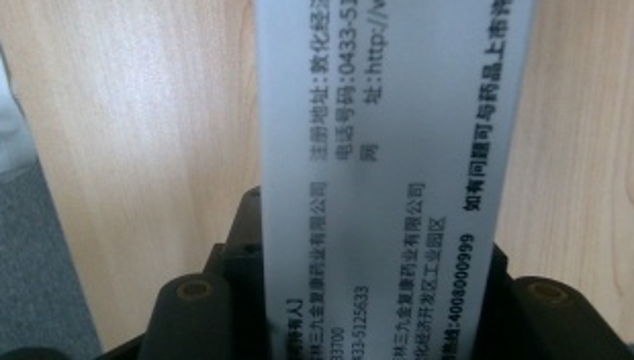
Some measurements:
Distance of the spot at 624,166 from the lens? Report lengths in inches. Roughly 10.7 inches.
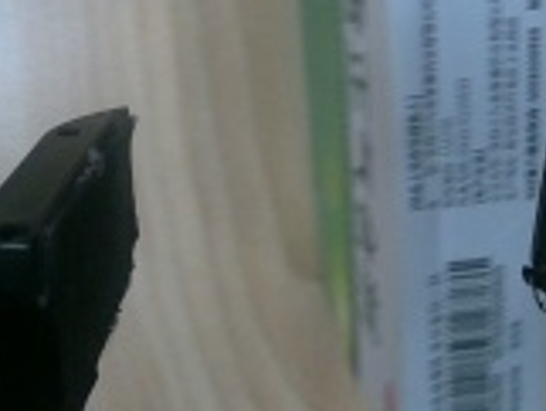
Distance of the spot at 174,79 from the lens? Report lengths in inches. Roughly 8.3 inches.
